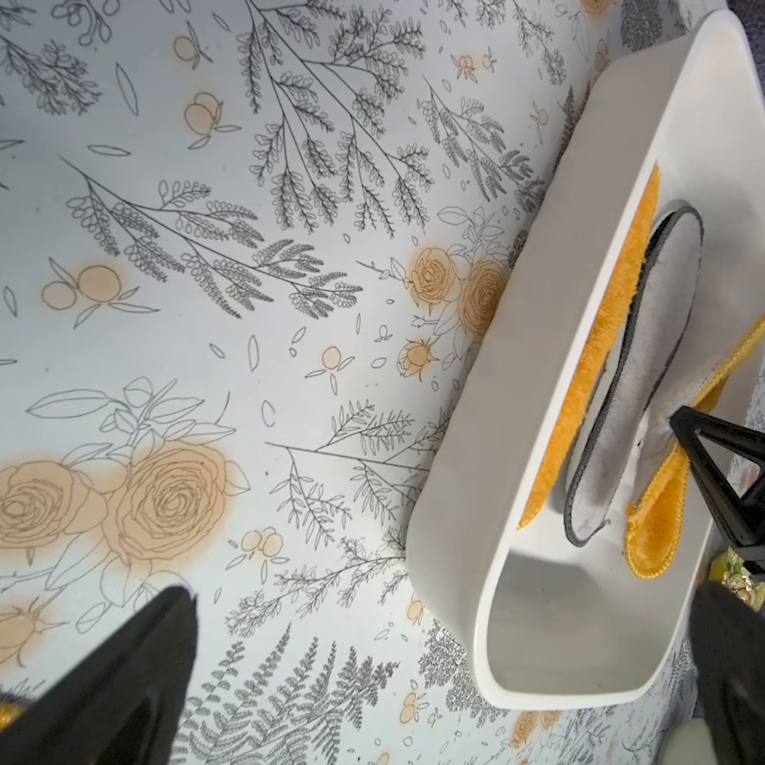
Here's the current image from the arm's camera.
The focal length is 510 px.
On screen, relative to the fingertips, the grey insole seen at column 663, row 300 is higher.
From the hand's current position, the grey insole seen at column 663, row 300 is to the right.
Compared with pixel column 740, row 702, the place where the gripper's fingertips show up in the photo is higher.
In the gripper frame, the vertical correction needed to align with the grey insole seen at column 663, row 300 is 7.5 centimetres down.
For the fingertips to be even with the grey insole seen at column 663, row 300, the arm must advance 28.8 centimetres.
